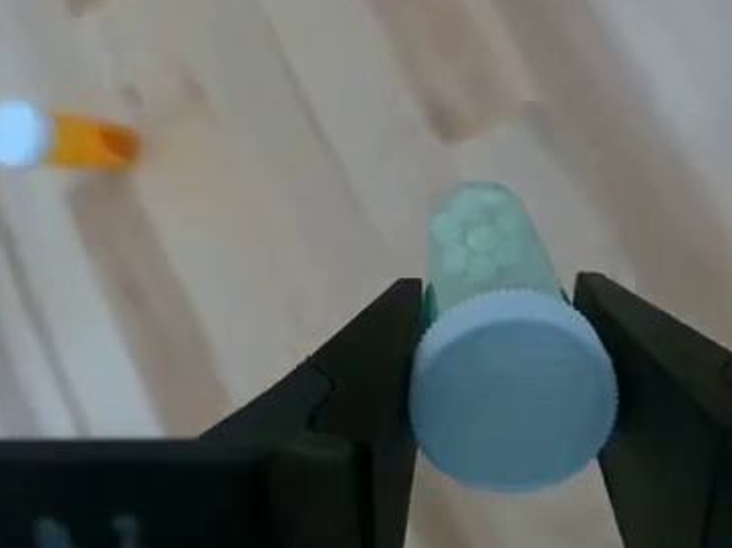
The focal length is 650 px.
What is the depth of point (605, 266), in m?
0.257
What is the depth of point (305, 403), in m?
0.064
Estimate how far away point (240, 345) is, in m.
0.292
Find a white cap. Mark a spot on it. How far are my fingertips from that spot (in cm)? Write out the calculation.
Where the fingertips would meet: at (494, 302), depth ≈ 10.9 cm
White cap: at (19, 125), depth ≈ 24.8 cm
Ahead = object depth - fingertip depth = 24.8 - 10.9 = 13.9 cm
Right of the fingertips ≈ -16.9 cm
Down from the fingertips ≈ -4.4 cm
Distance = sqrt(ahead^2 + right^2 + down^2) = sqrt(13.9^2 + (-16.9)^2 + (-4.4)^2) = 22.3 cm
